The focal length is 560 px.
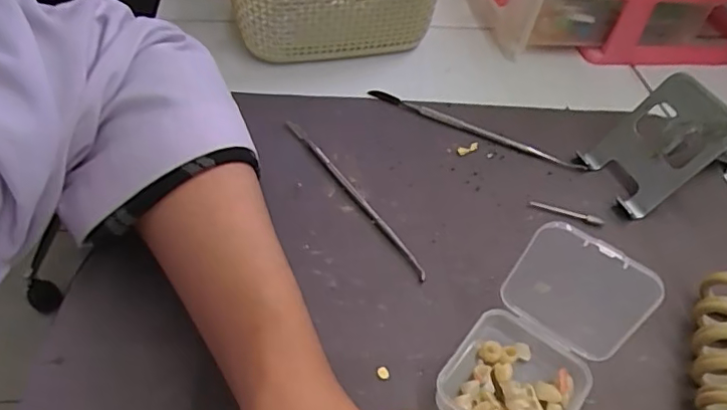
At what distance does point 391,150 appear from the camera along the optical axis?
369 mm

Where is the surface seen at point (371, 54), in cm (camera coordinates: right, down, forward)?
(0.6, -11.8, 44.2)

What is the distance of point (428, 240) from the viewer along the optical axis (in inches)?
12.55

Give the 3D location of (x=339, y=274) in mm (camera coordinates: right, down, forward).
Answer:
(-13, 37, 300)

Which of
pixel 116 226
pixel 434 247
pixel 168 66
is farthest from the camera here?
pixel 434 247

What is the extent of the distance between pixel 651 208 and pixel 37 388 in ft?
1.119

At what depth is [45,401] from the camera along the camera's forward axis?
0.237 metres

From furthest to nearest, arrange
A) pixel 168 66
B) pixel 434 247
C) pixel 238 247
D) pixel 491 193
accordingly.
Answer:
pixel 491 193 → pixel 434 247 → pixel 168 66 → pixel 238 247

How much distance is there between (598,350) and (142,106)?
0.240m

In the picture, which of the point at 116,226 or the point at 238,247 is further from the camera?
the point at 116,226

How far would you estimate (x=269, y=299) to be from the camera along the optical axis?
223 millimetres

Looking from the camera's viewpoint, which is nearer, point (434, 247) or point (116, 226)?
point (116, 226)

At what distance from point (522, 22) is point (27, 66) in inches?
13.99

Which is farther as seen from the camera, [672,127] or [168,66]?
[672,127]

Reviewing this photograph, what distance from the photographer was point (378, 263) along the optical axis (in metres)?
0.305

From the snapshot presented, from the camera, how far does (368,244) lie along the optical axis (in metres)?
0.315

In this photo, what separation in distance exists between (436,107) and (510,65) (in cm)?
9.4

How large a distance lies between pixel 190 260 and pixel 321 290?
2.95 inches

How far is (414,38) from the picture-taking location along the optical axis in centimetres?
44.1

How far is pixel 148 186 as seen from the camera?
257 mm

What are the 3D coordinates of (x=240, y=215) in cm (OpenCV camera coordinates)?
(-5.4, 0.5, 24.7)

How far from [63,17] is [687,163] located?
1.149 feet

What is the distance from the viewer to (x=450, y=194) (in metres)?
0.347
